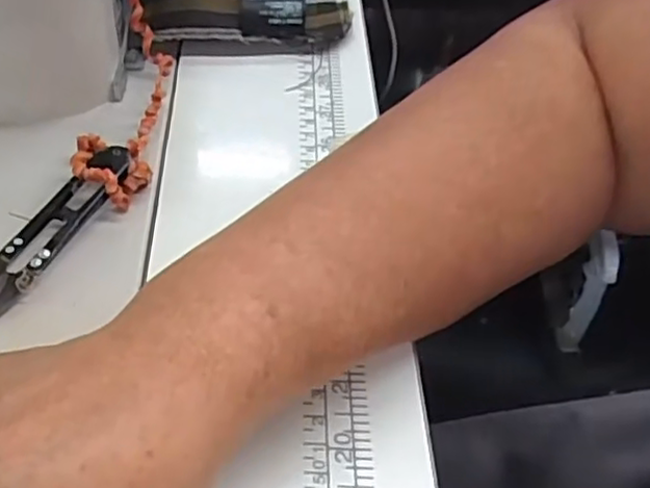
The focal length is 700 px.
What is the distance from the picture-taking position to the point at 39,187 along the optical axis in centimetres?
31.0

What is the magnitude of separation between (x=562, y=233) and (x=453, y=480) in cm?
20.0

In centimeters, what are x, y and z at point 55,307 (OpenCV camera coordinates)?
(-10.8, 2.6, 27.2)

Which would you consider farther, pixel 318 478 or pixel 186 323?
pixel 318 478

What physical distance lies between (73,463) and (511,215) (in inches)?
6.61

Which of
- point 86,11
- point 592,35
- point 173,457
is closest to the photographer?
point 173,457

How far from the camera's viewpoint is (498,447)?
436mm

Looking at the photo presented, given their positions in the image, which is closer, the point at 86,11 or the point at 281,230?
the point at 281,230

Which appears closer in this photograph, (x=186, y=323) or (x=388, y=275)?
(x=186, y=323)

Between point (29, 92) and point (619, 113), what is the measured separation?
0.262 meters

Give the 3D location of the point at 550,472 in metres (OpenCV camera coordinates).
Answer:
(0.125, 0.128, 0.425)

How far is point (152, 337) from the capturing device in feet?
0.664

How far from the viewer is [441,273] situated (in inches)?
9.67

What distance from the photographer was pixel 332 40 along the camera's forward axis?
1.269ft

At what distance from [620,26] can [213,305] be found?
190mm

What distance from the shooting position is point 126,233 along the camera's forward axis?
0.298m

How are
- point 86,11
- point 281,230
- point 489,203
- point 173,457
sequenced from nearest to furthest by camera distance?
point 173,457 < point 281,230 < point 489,203 < point 86,11

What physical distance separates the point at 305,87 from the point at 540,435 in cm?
24.9

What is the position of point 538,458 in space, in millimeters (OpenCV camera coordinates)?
(121, 122, 431)

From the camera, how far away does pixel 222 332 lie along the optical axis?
20.3cm

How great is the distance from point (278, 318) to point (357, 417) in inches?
2.52

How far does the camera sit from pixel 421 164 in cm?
25.3

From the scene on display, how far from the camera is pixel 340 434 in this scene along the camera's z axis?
0.250m
